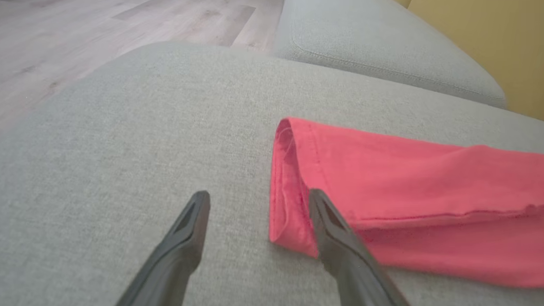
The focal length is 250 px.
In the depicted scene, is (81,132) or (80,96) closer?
(81,132)

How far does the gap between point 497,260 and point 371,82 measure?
27.1 cm

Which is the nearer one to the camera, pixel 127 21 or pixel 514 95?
pixel 514 95

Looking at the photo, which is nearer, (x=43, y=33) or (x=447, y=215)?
(x=447, y=215)

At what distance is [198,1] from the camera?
1978 mm

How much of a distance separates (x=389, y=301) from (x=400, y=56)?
2.101ft

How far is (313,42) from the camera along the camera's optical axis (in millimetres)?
583

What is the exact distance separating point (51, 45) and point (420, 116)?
1443mm

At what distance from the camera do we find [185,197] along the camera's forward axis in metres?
0.165

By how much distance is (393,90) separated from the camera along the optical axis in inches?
14.08

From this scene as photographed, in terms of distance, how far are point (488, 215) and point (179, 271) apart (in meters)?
0.195

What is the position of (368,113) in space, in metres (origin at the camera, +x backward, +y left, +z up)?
(-0.285, -0.104, 0.043)

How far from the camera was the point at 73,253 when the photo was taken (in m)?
0.129

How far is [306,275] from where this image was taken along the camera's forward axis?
142 mm

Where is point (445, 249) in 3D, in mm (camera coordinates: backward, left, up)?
(-158, -110, -61)

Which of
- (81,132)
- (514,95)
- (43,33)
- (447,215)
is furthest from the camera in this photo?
(43,33)

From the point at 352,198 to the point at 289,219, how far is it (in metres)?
0.041

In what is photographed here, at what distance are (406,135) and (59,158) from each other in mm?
308

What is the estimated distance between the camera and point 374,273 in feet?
0.222

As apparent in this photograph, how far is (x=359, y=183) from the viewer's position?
16.6 centimetres

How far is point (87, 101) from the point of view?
0.235m

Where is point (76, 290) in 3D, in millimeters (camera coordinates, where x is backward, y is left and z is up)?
(-117, 103, -72)

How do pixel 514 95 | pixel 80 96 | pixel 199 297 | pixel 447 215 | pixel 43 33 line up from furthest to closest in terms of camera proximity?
pixel 43 33
pixel 514 95
pixel 80 96
pixel 447 215
pixel 199 297
